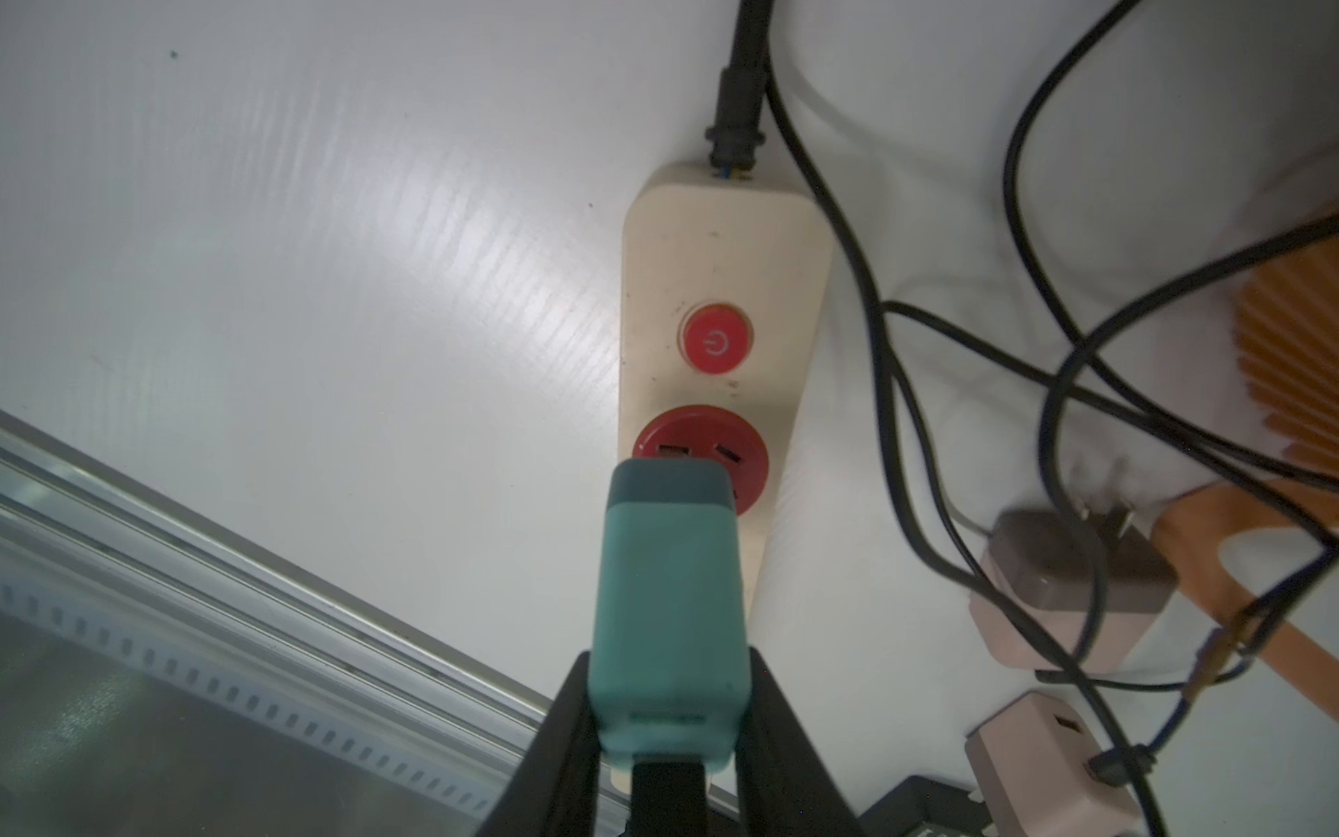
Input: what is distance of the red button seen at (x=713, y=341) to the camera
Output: 10.8cm
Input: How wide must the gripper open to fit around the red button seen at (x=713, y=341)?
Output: 1.6cm
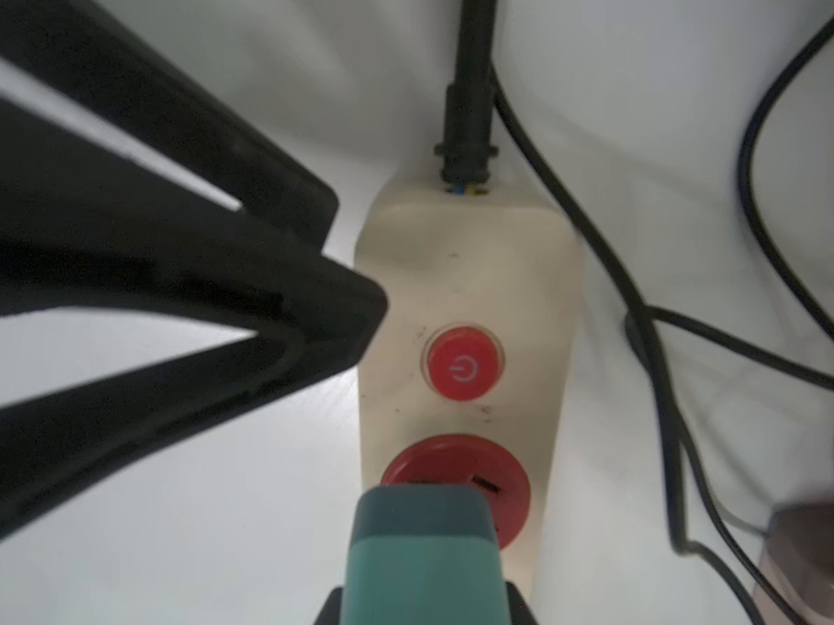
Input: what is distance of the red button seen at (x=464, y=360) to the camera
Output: 9.4cm
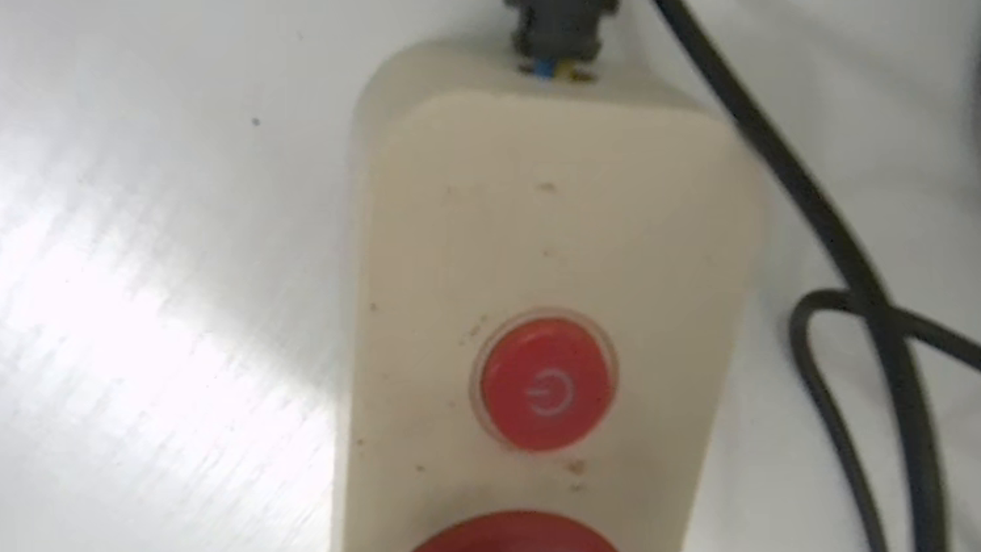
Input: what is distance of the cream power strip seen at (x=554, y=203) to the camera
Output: 8.7cm
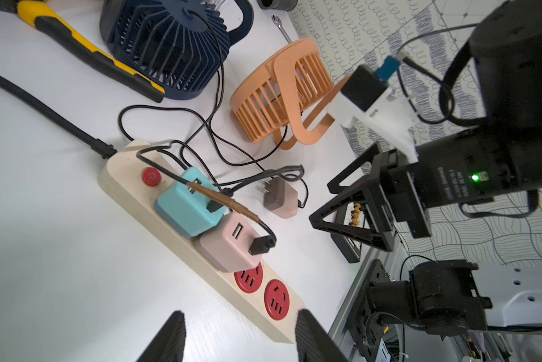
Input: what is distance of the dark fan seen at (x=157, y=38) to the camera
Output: 21.8cm
